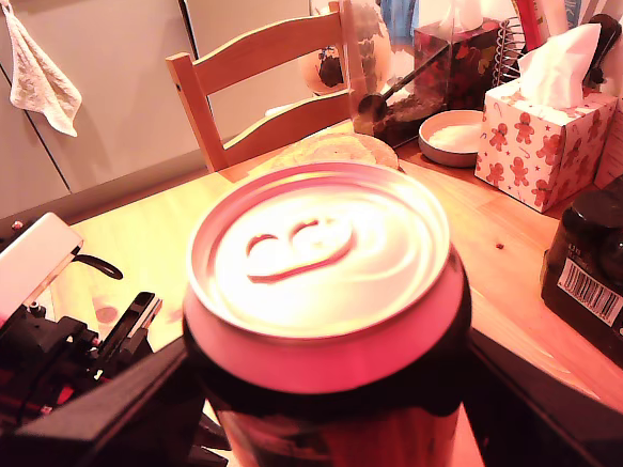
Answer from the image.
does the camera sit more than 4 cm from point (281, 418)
Yep.

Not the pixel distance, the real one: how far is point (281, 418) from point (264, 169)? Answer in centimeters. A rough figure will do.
68 cm.

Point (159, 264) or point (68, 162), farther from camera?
Point (68, 162).

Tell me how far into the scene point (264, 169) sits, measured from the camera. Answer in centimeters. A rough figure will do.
75 cm.

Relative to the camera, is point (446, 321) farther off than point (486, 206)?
Nope.

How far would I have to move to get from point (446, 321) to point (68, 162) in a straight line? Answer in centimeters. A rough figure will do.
194 cm.

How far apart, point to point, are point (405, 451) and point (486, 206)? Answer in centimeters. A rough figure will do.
57 cm.

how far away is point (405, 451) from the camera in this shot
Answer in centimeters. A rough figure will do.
10 cm.

